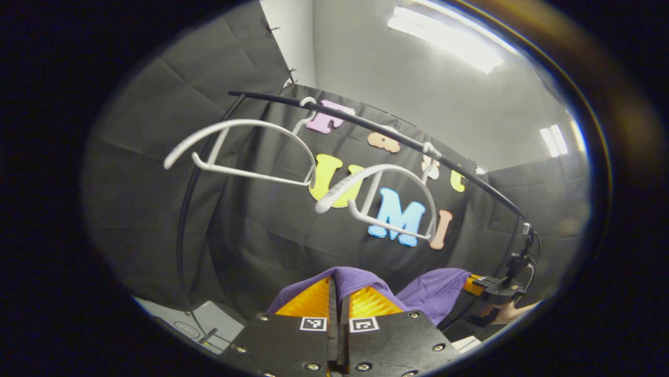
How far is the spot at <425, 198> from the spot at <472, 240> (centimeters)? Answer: 53.8 cm.
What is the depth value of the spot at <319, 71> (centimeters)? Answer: 204.1 cm.
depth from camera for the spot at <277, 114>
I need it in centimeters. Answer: 98.9 cm.
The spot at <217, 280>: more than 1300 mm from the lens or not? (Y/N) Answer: N.
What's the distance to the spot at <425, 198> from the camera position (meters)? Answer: 1.002 m.
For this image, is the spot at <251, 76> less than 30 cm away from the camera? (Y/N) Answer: N.
